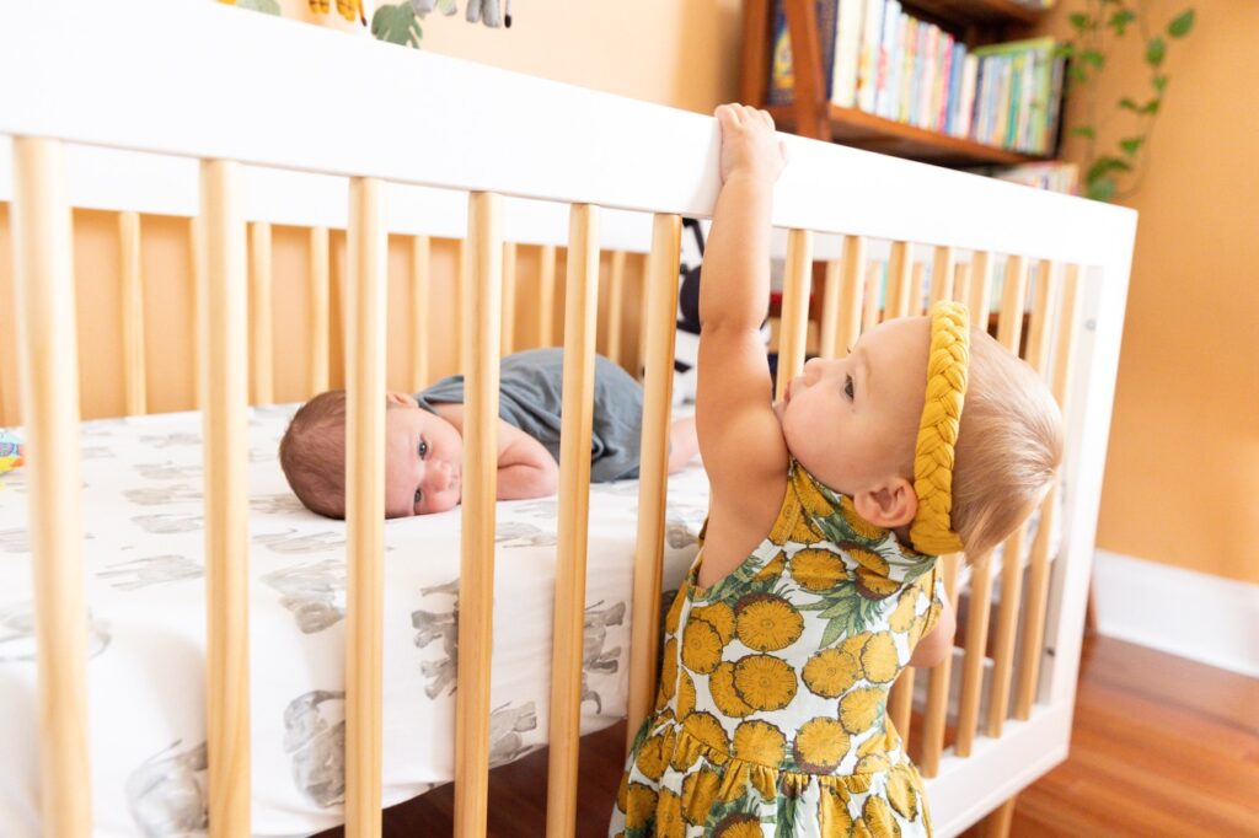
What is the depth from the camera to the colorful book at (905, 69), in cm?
190.4
